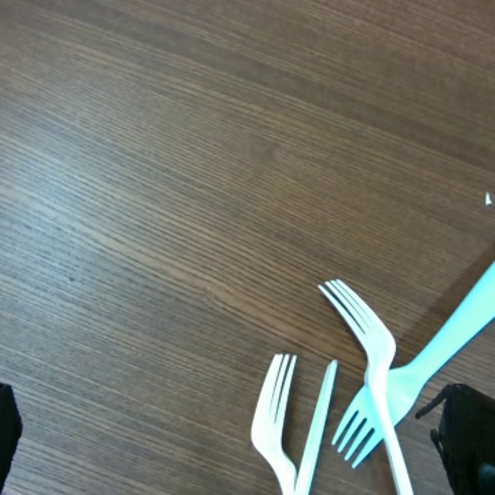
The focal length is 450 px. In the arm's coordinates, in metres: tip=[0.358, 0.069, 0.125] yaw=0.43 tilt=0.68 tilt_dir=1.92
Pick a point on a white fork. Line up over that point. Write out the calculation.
White fork: at (268, 418)
Spot straight below the gripper: (210, 372)
Gap right in the picture ≈ 0.030 m
Gap up in the picture ≈ -0.023 m
Picture right, in the arm's axes = (cos(yaw), sin(yaw)) = (cos(0.43), sin(0.43)) = (0.909, 0.417)
Picture up, in the arm's axes = (-sin(yaw), cos(yaw)) = (-0.417, 0.909)
Move = gap right × picture right + gap up × picture up = 0.030 × (0.909, 0.417) + (-0.023) × (-0.417, 0.909) = (0.037, -0.008) m
New position = tip + move = (0.358, 0.069) + (0.037, -0.008) = (0.395, 0.061) m
Distance to move = √(0.037² + (-0.008)²) = 0.038 m
Already lined up (within 0.02 m)? 0.038 ≥ 0.02, so no
